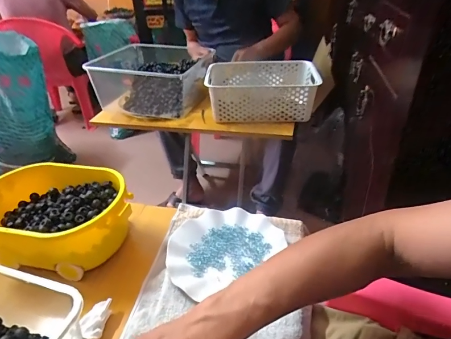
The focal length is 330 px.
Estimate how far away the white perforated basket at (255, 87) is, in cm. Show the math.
Edge pixels: (204, 82), (322, 82)
True size ≈ 34.0 cm
Size in the image = 322 − 204 = 118 px
Depth = focal length × true size / size in the image = 330 × 34.0 / 118 = 95.1 cm
